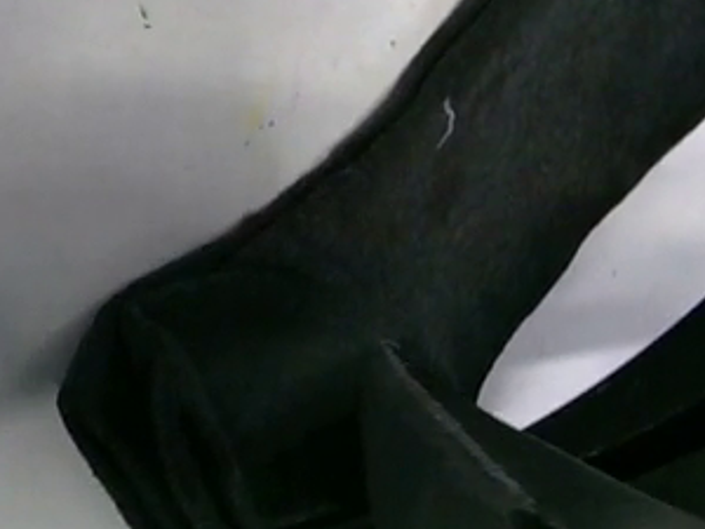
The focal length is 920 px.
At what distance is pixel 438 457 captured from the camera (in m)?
0.102

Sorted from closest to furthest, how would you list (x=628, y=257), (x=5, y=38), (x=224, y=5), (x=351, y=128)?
1. (x=5, y=38)
2. (x=224, y=5)
3. (x=351, y=128)
4. (x=628, y=257)

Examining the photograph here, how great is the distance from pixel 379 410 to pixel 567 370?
0.572 feet

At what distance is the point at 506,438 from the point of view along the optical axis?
0.106 meters

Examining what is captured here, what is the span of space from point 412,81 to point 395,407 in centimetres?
9.0

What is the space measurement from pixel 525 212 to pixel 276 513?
9.4cm

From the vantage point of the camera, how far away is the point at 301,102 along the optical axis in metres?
0.174

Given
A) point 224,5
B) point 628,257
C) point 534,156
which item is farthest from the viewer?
point 628,257

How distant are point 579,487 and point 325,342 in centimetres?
10.1

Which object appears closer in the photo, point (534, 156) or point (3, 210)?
point (3, 210)

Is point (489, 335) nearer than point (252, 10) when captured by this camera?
No

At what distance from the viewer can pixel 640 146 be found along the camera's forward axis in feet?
0.819

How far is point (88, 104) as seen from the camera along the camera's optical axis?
0.142 metres

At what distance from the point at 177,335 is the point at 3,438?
0.036m

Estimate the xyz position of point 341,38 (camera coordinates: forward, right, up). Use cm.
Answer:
(17.5, -0.2, 4.3)

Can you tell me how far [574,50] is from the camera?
216mm

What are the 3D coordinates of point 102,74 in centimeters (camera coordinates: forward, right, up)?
(14.2, -4.0, 3.0)

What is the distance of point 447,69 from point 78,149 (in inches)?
3.17

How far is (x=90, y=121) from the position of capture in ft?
0.472

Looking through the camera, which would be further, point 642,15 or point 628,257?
point 628,257

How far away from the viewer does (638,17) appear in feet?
0.743

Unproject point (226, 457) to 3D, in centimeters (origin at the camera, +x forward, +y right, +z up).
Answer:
(16.7, -2.3, -3.5)

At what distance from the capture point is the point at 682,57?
24.4 cm
